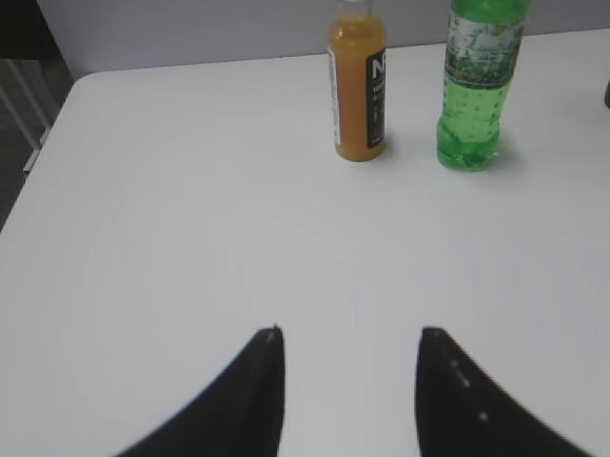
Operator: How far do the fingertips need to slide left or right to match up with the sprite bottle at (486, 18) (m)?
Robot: right 0.101
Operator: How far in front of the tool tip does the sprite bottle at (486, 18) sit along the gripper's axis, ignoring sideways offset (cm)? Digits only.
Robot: 30.4
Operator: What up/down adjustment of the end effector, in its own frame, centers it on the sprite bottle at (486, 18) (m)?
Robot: up 0.084
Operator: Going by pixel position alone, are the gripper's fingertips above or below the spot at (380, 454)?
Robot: above
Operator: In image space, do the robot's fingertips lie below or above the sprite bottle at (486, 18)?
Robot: below
